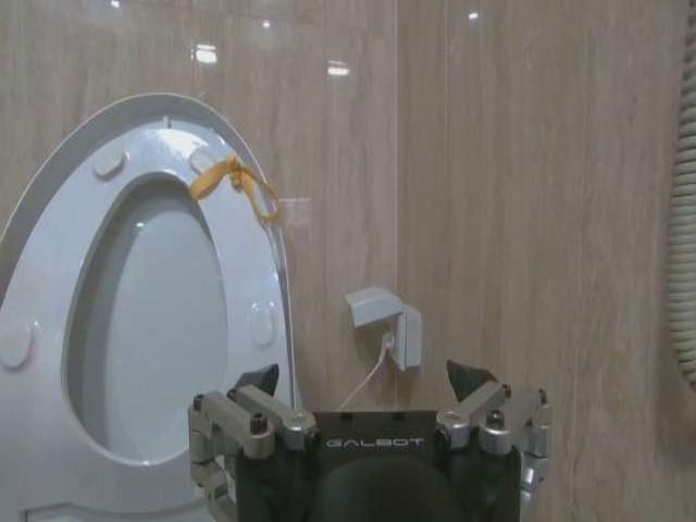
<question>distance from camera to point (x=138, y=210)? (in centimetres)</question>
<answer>53.1 cm.</answer>
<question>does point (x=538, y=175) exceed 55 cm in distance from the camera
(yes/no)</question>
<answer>No.</answer>
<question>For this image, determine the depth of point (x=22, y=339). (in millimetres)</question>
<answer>430 mm.</answer>
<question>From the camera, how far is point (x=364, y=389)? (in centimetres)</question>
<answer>83.9 cm.</answer>
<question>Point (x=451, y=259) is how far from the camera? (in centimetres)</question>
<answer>65.0 cm.</answer>
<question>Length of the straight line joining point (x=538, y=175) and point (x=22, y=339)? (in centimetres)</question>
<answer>65.5 cm.</answer>
